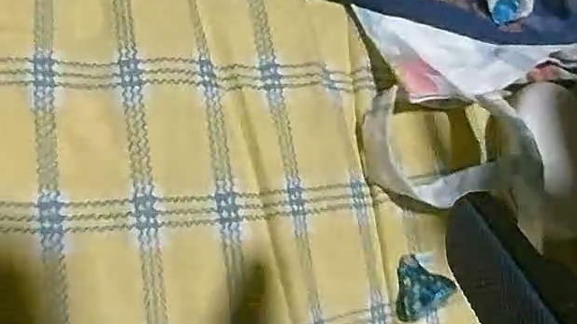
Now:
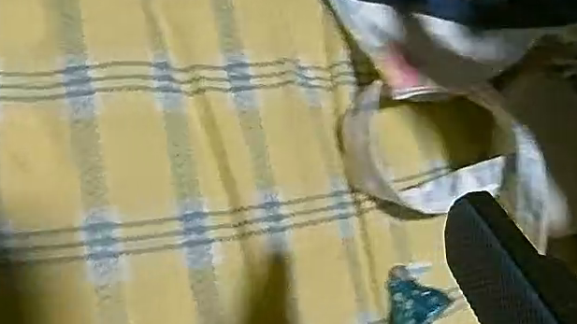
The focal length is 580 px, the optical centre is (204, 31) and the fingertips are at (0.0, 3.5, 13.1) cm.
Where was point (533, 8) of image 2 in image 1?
[543, 27]
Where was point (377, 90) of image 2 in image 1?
[394, 94]
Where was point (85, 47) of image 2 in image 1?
[136, 43]
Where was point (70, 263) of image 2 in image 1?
[118, 231]
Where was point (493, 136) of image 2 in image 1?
[501, 141]
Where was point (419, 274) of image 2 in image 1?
[426, 262]
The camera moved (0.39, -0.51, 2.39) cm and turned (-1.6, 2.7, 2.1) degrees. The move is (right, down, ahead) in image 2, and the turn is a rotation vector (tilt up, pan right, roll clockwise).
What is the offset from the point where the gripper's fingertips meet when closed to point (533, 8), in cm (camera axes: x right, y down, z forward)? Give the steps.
In image 1: (543, 27)
Lens distortion: too large to triangulate
Depth by eye ≈ 26.8 cm
Right of the camera ≈ 17.2 cm
Down from the camera ≈ -1.2 cm
From the fingertips = (right, down, depth) − fingertips = (17.2, -1.2, 26.8) − (0.0, 3.5, 13.1) = (17.2, -4.7, 13.7) cm
Would the fingertips close on that exact spot? no
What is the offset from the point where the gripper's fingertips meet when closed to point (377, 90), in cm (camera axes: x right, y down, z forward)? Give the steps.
In image 1: (394, 94)
Lens distortion: small
Corrected for the turn = (394, 94) rotated by (1.6, -2.7, -2.1) degrees = (366, 70)
Parallax in y = 70 − 90 = -20 px
Pixels from centre = 70 − 31 = 39 px
Depth = (focal length × move down − pixels from centre × move ahead) / parallax = (580 × (-0.51) − 39 × 2.39) / (-20) = (-295.8 − 93.21) / (-20) = -389.01 / (-20) = 19.5 cm
Right of the camera ≈ 6.0 cm
Down from the camera ≈ 2.0 cm
From the fingertips = (right, down, depth) − fingertips = (6.0, 2.0, 19.5) − (0.0, 3.5, 13.1) = (6.0, -1.5, 6.4) cm
Would the fingertips close on that exact spot? no
